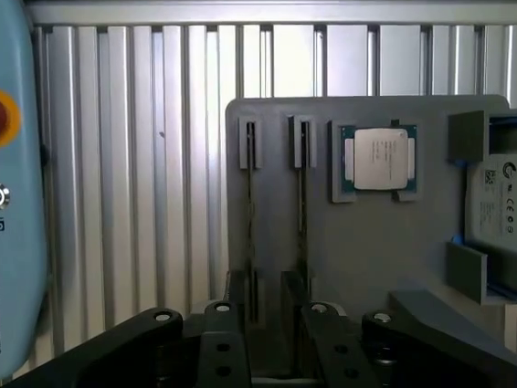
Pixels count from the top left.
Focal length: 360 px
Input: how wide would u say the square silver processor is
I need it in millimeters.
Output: I'd say 48 millimeters.
